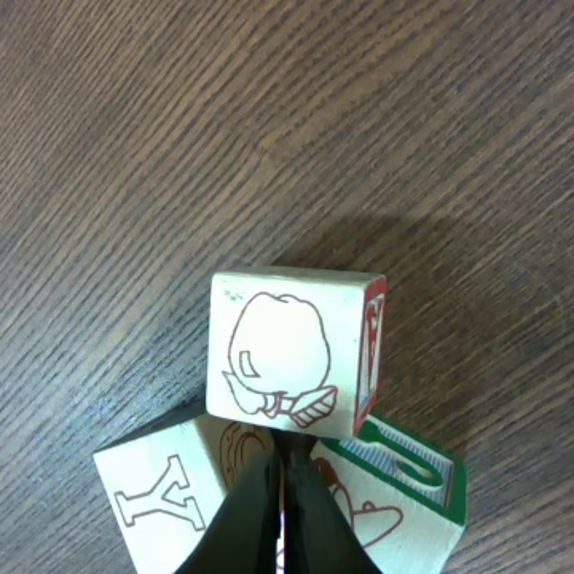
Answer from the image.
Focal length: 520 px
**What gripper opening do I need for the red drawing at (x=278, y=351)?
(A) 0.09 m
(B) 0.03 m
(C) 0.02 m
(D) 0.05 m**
C

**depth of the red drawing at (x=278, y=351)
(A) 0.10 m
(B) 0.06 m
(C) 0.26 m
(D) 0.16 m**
A

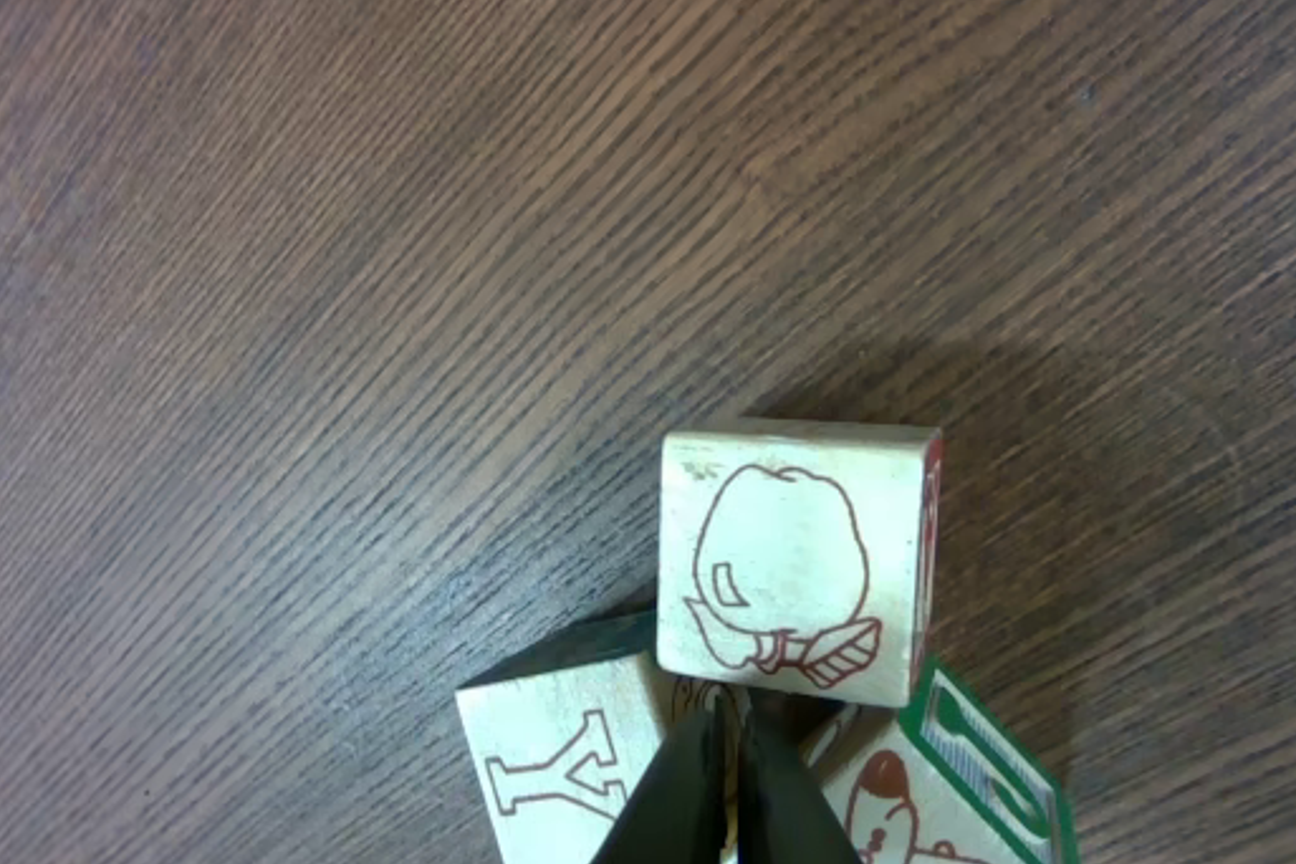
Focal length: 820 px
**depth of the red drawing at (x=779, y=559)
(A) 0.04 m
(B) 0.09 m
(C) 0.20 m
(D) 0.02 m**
B

